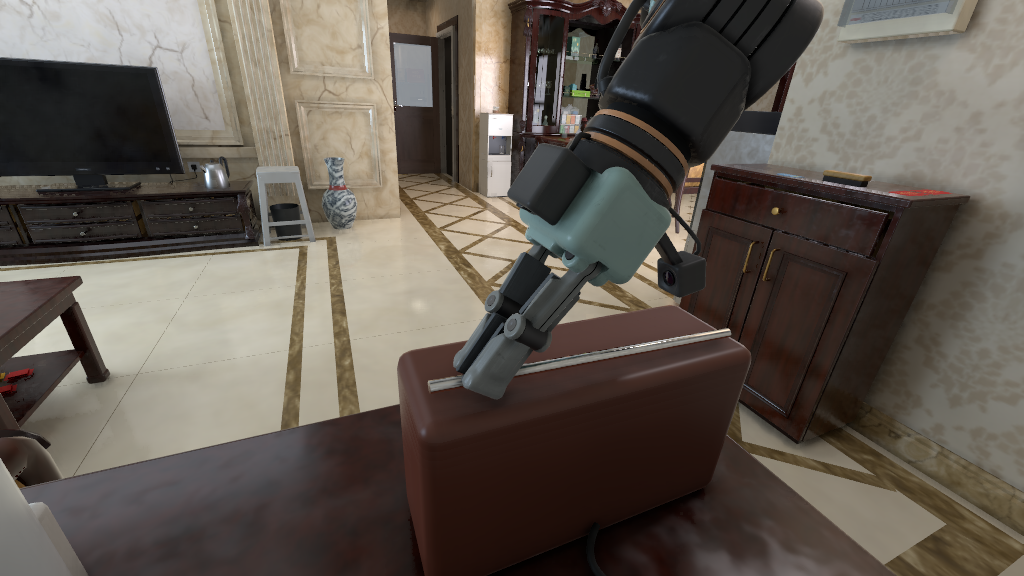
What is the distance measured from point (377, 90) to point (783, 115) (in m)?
3.264

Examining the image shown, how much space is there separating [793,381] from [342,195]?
11.581ft

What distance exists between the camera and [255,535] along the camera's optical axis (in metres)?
0.342

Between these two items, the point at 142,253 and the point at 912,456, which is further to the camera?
the point at 142,253

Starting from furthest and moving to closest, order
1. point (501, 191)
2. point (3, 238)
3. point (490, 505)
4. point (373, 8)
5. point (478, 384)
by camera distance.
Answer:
point (501, 191)
point (373, 8)
point (3, 238)
point (490, 505)
point (478, 384)

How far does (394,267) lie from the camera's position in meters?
3.034

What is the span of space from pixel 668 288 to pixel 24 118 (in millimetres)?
4191

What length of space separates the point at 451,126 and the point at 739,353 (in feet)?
21.906

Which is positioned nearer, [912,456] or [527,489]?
[527,489]

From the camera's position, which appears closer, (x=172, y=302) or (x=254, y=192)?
(x=172, y=302)

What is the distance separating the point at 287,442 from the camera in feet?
1.423

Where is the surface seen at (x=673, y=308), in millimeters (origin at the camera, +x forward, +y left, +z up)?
(404, -157, -20)

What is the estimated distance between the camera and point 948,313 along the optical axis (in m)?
1.384

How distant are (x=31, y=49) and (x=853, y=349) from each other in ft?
16.489

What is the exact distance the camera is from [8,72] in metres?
2.577

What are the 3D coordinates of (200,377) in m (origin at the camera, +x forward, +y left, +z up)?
(1.782, 1.339, -0.385)

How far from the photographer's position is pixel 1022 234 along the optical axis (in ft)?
3.983

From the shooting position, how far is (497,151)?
5.337 metres

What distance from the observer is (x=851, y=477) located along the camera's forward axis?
1.450m

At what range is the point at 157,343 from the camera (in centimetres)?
200.0

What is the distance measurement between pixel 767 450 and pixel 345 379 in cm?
171.8

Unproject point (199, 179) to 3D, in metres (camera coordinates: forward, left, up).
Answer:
(3.494, 2.635, 0.915)

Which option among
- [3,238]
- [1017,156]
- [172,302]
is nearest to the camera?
[1017,156]
